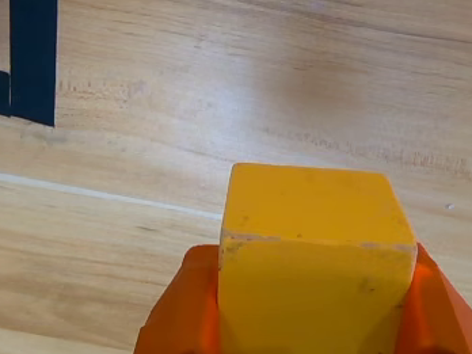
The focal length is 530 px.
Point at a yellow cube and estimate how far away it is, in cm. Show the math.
Position in the image: (318, 243)
Edges: (220, 270), (409, 283)
Size in the image = √((409 - 220)² + (283 - 270)²) = 189 px
Real size ≈ 4.1 cm
Depth = focal length · real size / size in the image = 530 · 4.1 / 189 = 11.5 cm
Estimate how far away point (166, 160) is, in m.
0.25
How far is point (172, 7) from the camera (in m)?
0.22
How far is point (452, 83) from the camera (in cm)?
22.8
